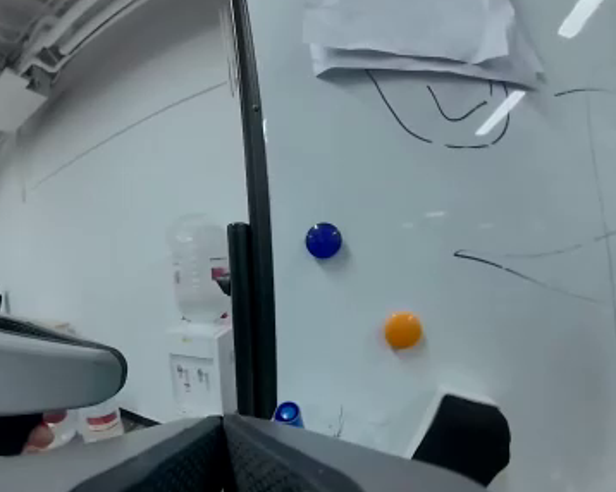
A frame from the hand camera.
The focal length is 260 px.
what is distance of the point at (372, 365) to the camera
Approximately 21.6 centimeters
Find the difference in distance from the camera, the point at (24, 272) versus the point at (314, 217).
Approximately 142.0 centimeters
From this vantage point, how far off is the point at (166, 367)?
Approximately 127.4 centimeters
Compute the depth difference, the point at (191, 57) minus the point at (336, 406).
Approximately 117.7 centimeters
What depth would a depth sensor at the camera report for the point at (391, 193)?
Approximately 22.5 centimeters
Give the 3D distance separating the point at (166, 367) and the point at (191, 57).
Approximately 197.8 centimeters
